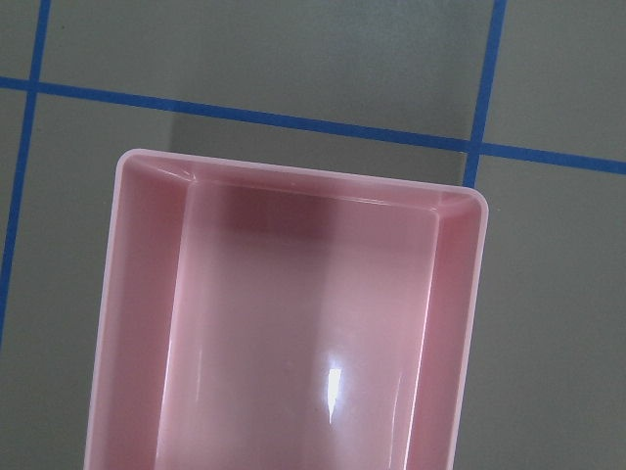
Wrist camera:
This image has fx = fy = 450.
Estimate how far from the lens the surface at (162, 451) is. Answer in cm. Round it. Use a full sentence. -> The surface at (162, 451) appears at a camera distance of 41 cm.
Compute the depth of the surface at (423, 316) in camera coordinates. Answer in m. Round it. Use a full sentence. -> Looking through the camera, the surface at (423, 316) is about 0.39 m away.
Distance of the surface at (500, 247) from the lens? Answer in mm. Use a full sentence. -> The surface at (500, 247) sits 384 mm from the camera.
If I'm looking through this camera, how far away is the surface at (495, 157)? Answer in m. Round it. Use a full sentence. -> The z-distance from the camera to the surface at (495, 157) is 0.38 m.
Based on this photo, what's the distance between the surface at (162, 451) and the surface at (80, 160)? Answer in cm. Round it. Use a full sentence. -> The segment joining the surface at (162, 451) and the surface at (80, 160) has a length of 28 cm.
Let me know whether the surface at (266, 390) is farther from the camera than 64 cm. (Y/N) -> N
